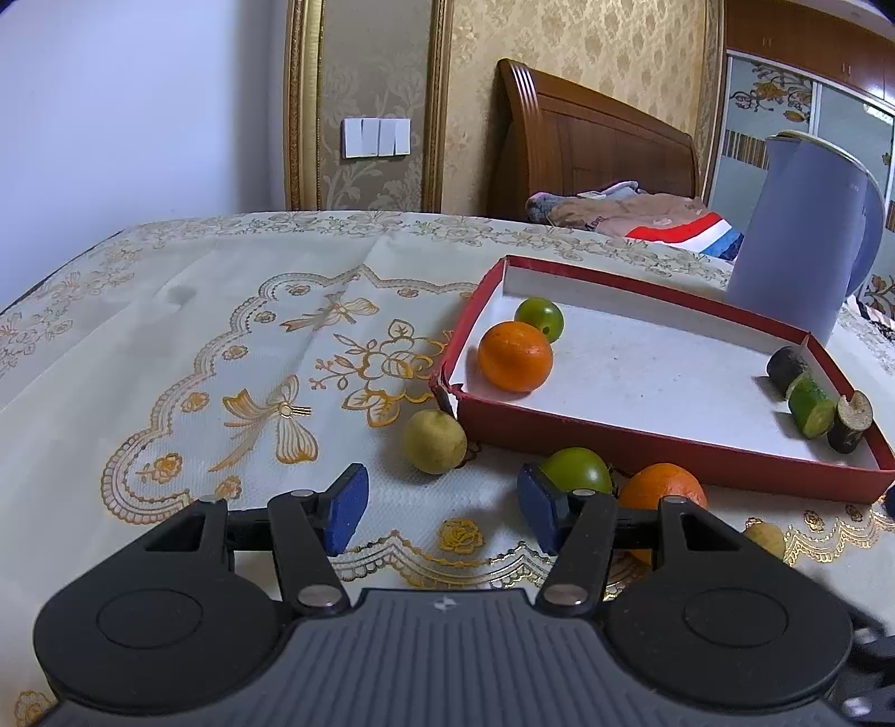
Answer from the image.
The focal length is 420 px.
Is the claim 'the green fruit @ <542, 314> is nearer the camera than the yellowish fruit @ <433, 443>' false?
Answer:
Yes
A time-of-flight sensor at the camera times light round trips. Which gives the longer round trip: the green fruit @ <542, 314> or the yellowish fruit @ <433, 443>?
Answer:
The green fruit
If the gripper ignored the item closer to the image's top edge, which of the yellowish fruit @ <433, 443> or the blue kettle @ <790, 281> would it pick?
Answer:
The yellowish fruit
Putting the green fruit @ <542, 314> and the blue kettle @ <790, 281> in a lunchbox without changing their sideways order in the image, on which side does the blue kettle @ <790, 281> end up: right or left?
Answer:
Right
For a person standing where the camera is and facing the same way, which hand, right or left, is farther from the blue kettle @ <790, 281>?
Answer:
Left
